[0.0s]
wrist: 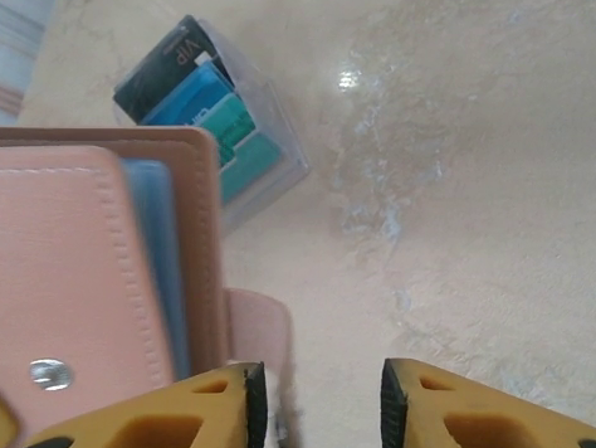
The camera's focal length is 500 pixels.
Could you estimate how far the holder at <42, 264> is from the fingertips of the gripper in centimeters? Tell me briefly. Something like 5.8 cm.
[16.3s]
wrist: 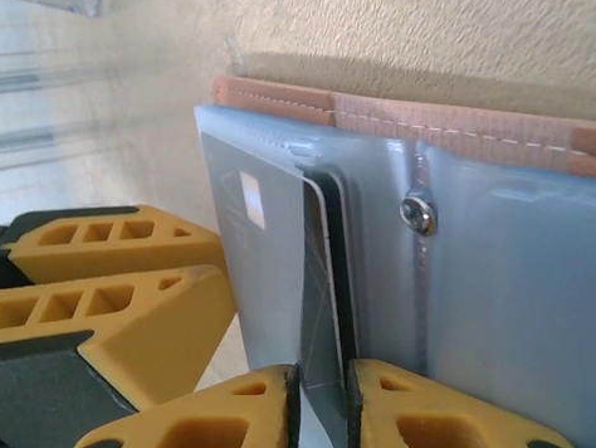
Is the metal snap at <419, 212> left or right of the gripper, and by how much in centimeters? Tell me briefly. 1.4 cm to the right, approximately.
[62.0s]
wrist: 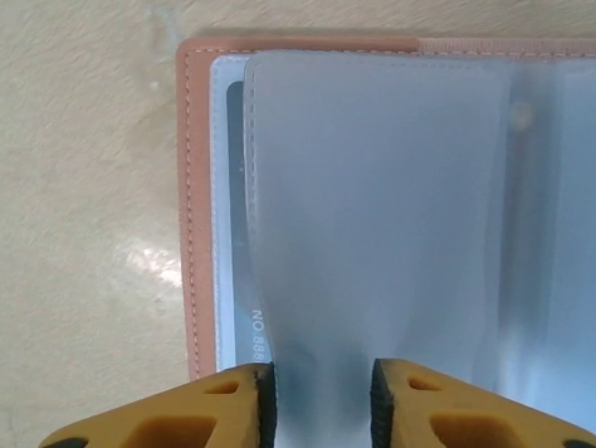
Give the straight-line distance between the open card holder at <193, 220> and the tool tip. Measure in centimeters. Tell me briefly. About 6.1 cm.
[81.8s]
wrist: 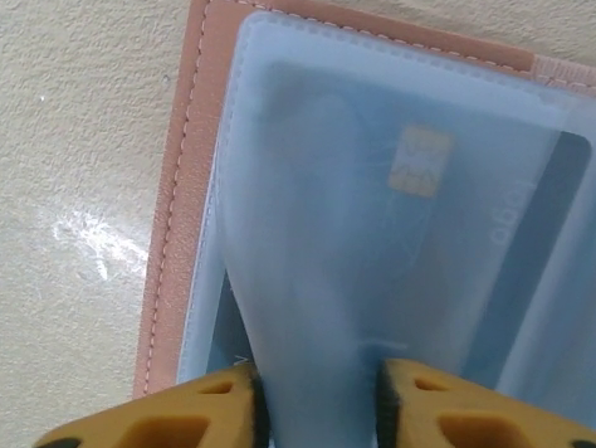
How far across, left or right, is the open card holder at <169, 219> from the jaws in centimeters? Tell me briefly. 3.2 cm to the left or so.
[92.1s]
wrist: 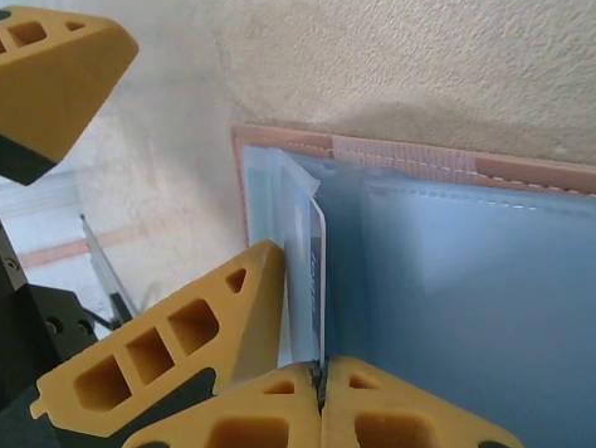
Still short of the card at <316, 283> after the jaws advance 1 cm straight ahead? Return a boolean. true
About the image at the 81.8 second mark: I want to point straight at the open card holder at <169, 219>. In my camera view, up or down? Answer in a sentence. Go up to aim at the open card holder at <169, 219>.
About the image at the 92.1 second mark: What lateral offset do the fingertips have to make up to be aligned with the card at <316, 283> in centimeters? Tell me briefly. 0.2 cm to the left, more or less.
